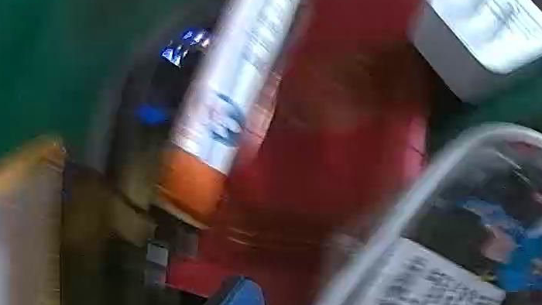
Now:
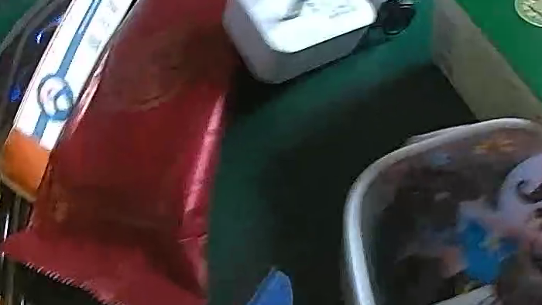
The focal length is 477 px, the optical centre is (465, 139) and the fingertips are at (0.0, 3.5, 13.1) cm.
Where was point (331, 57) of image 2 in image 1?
[521, 79]
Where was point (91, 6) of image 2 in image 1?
[249, 26]
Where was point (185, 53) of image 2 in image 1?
[370, 73]
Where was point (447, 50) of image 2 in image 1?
out of view
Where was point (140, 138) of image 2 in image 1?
[335, 160]
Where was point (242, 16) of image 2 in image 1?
[444, 35]
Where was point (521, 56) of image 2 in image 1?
out of view
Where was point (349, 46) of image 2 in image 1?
[537, 69]
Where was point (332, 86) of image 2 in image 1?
[520, 108]
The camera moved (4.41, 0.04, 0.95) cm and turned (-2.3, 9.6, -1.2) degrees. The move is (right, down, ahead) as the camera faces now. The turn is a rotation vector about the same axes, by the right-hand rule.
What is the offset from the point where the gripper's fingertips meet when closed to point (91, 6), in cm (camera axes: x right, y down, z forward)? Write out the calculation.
In image 1: (249, 26)
Lens distortion: too large to triangulate
Depth ≈ 15.5 cm
Right of the camera ≈ -16.4 cm
Down from the camera ≈ -5.8 cm
From the fingertips = (right, down, depth) − fingertips = (-16.4, -5.8, 15.5) − (0.0, 3.5, 13.1) = (-16.4, -9.3, 2.4) cm
Between the fingers? no
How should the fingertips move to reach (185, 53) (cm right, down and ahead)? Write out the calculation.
In image 1: (370, 73)
Lens distortion: too large to triangulate
Depth ≈ 16.0 cm
Right of the camera ≈ -10.9 cm
Down from the camera ≈ -3.4 cm
From the fingertips = (right, down, depth) − fingertips = (-10.9, -3.4, 16.0) − (0.0, 3.5, 13.1) = (-10.9, -6.9, 2.9) cm
Between the fingers? no
